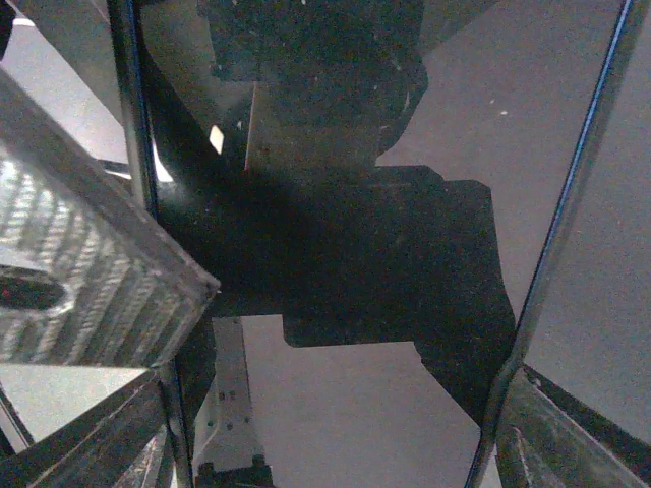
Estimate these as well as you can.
- straight-line distance point [262, 389] to point [52, 390] (centimetres): 19
- estimated 3D distance, point [400, 23] to point [400, 441] (centimetres): 9
- 3D distance between point [645, 118] and point [196, 444] (centimetres): 21
- point [52, 390] observed depth (centimetres): 22
- point [645, 118] depth (centimetres): 17
- larger camera distance point [400, 441] or point [400, 23]: point [400, 441]
